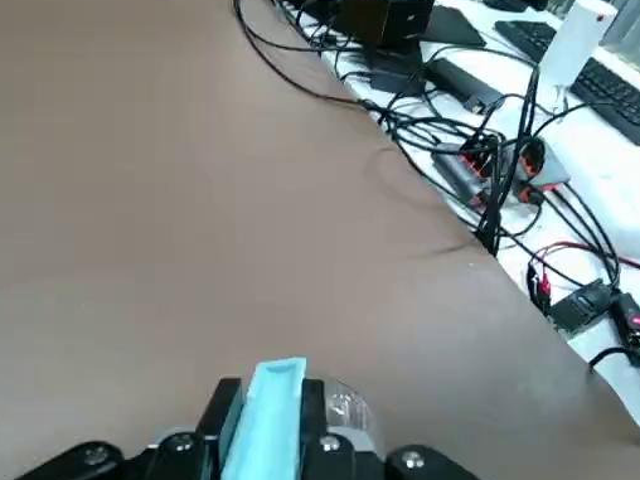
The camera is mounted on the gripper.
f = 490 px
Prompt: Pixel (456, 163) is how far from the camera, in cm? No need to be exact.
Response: Looks like 65 cm.

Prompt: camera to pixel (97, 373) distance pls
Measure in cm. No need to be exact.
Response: Maybe 37 cm.

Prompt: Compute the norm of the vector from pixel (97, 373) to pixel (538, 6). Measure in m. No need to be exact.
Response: Around 0.84 m.

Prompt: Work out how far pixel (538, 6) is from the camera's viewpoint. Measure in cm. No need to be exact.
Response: About 82 cm from the camera.

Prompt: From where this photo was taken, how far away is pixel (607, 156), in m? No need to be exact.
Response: Somewhere near 0.76 m.

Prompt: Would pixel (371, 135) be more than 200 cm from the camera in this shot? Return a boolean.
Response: false

